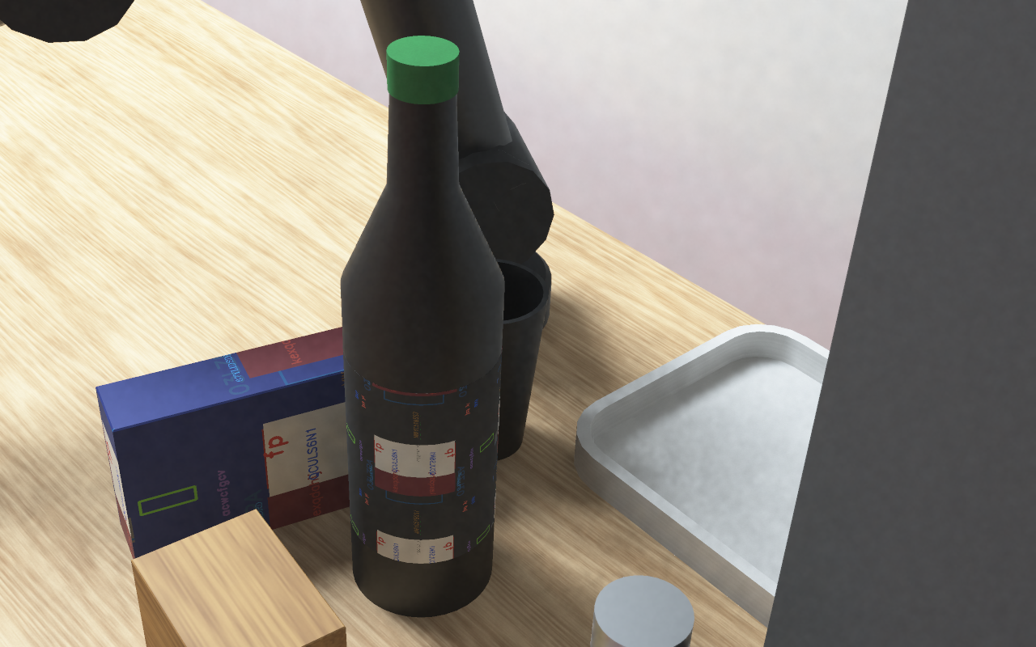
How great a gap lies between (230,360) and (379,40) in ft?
0.685

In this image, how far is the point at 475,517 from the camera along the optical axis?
671mm

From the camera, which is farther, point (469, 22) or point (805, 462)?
point (469, 22)

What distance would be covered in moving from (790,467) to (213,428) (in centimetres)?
34.1

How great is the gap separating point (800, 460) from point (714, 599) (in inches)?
5.07

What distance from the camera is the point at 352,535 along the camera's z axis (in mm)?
698

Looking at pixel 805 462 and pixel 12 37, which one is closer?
pixel 805 462

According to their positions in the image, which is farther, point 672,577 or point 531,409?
point 531,409

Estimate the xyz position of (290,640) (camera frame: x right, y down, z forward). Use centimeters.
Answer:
(-9.8, 13.7, 57.7)

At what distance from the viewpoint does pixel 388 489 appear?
0.647 metres

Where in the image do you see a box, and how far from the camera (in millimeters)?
[229,441], 694 millimeters

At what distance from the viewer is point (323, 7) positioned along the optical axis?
4.586 ft

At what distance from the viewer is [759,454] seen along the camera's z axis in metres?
0.808

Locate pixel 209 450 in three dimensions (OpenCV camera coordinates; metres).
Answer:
(-0.160, 0.066, 0.691)

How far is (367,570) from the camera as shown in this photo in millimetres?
692

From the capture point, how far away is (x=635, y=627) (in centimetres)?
39.5

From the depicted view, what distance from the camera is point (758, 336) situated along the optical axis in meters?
0.879

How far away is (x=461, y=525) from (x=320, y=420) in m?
0.103
